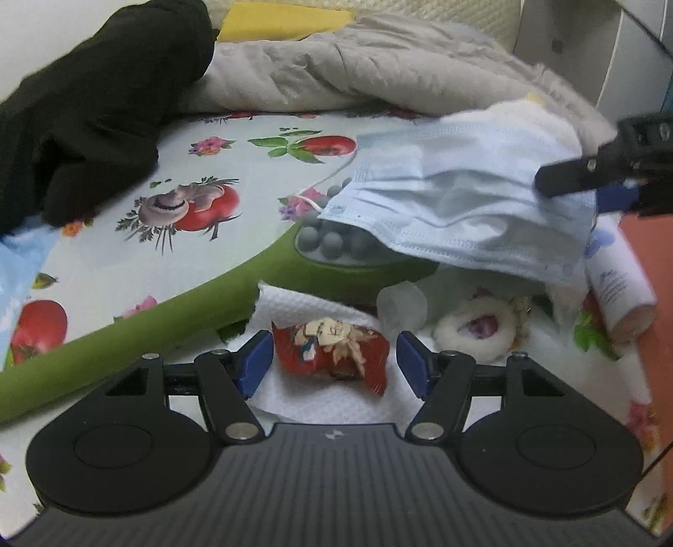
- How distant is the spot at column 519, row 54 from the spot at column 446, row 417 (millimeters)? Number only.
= 2156
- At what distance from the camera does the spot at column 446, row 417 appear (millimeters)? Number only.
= 64
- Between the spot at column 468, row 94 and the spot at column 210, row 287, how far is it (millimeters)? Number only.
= 471
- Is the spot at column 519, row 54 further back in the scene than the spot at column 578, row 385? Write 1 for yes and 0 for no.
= 1
